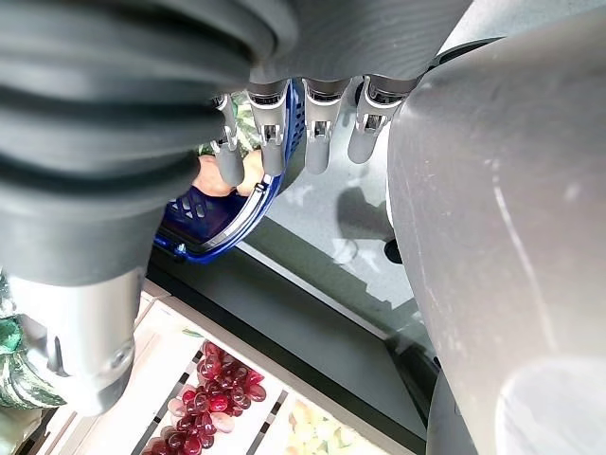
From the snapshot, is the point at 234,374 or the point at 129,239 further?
the point at 234,374

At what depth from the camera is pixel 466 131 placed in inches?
4.41

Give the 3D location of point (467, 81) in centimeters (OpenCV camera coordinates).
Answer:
(7.1, -6.4, 12.0)

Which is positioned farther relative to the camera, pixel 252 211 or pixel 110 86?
pixel 252 211

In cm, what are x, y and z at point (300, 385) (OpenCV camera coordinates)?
(1.5, 17.9, 37.7)

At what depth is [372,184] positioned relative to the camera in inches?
27.48

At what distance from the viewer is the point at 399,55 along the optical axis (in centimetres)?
8.3

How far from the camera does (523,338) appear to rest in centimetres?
8.7

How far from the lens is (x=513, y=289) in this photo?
0.09 m

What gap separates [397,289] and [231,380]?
0.52 meters

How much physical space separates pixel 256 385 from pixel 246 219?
248 mm

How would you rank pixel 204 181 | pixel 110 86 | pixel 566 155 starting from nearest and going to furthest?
pixel 110 86 < pixel 566 155 < pixel 204 181

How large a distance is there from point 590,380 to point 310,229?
708mm

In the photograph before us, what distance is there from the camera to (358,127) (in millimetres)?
145

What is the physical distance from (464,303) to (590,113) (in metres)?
0.07

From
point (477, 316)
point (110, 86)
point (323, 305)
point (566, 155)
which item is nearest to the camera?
point (110, 86)

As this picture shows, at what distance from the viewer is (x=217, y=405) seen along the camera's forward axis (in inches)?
16.75

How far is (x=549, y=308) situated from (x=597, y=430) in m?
0.03

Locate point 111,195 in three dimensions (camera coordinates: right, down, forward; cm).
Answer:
(-3.0, -0.8, 5.1)

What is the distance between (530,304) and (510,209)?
28 millimetres

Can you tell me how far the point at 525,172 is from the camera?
88mm

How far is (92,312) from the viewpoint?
6.3cm

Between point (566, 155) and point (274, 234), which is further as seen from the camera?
point (274, 234)
